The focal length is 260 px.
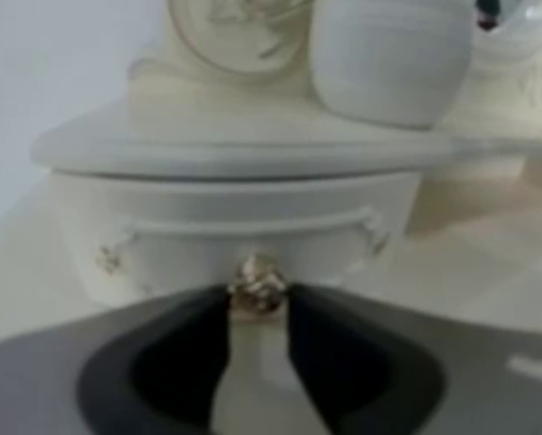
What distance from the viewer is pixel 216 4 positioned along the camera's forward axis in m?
0.148

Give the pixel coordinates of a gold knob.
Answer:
(258, 280)

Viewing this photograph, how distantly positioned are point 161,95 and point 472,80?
1.081 feet

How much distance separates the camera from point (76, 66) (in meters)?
0.179

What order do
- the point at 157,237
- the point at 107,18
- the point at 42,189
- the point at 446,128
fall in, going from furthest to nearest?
the point at 42,189, the point at 107,18, the point at 446,128, the point at 157,237

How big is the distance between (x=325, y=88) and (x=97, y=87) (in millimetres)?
211

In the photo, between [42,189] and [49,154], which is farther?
[42,189]

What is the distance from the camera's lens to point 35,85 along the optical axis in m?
0.177

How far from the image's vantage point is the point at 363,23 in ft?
0.323

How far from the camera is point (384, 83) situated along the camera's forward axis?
0.113 metres

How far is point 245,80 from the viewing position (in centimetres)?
18.5

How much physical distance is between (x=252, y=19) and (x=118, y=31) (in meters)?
0.128

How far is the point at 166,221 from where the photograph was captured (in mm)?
105

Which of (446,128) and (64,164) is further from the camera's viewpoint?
(446,128)

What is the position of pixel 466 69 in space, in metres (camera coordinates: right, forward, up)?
(0.103, 0.103, 0.070)

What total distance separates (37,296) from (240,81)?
21.3 cm

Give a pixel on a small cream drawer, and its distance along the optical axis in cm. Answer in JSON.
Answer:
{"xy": [168, 233], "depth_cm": 10.6}

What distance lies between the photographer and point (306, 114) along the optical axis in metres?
0.141

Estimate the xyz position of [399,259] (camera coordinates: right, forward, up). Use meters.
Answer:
(0.095, 0.188, -0.034)
